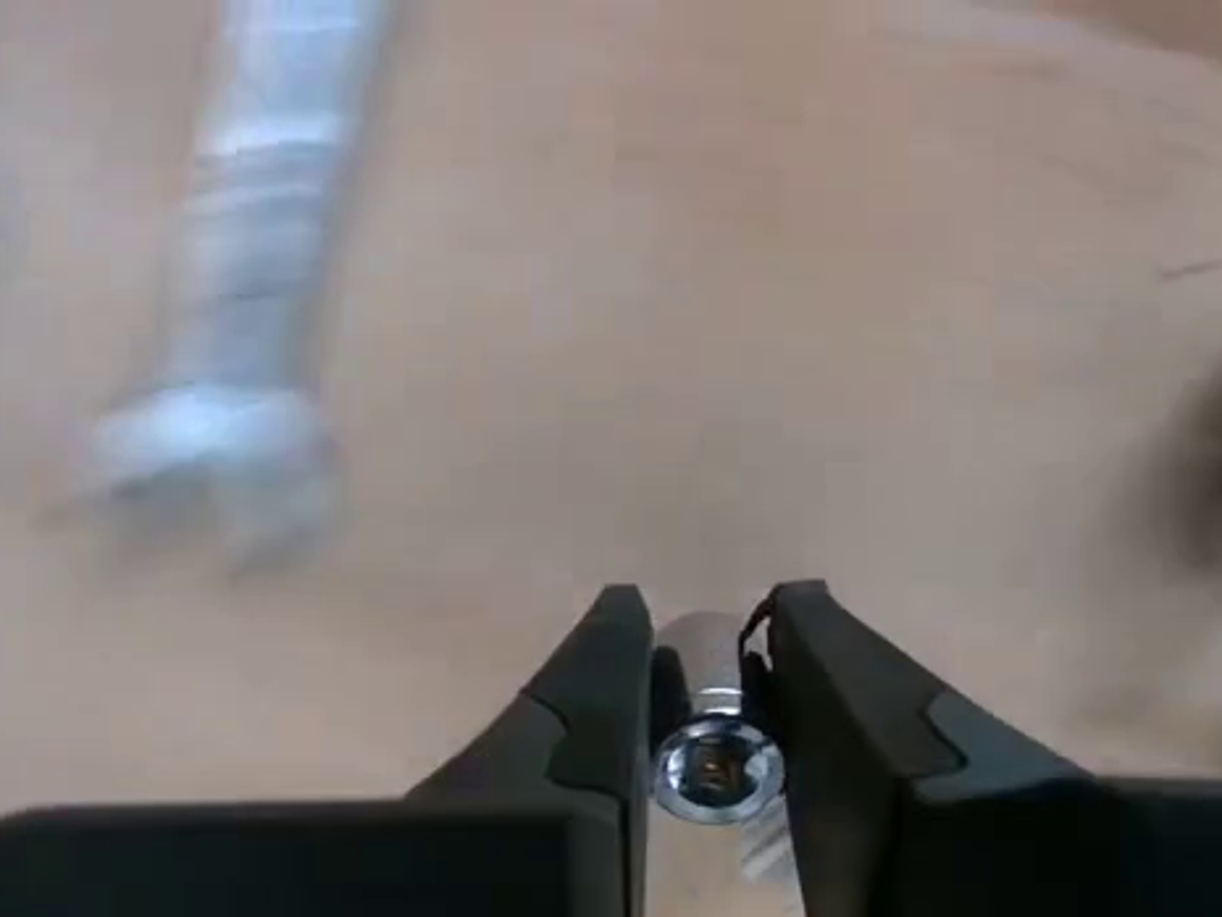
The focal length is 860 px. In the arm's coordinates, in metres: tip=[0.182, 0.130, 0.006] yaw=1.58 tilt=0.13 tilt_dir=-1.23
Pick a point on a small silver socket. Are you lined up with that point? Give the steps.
Small silver socket: at (716, 750)
Going straight down, the gripper lands at: (711, 621)
Offset right in the image ≈ 0.002 m
Offset up in the image ≈ -0.002 m
Image right, in the arm's axes = (cos(yaw), sin(yaw)) = (cos(1.58), sin(1.58)) = (-0.009, 1.000)
Image up, in the arm's axes = (-sin(yaw), cos(yaw)) = (-1.000, -0.009)
Move = offset right × image right + offset up × image up = 0.002 × (-0.009, 1.000) + (-0.002) × (-1.000, -0.009) = (0.002, 0.002) m
Target = tip + move = (0.182, 0.130) + (0.002, 0.002) = (0.184, 0.132) m
Length of the move = √(0.002² + 0.002²) = 0.003 m
Lined up (within 0.02 m)? 0.003 < 0.02, so yes
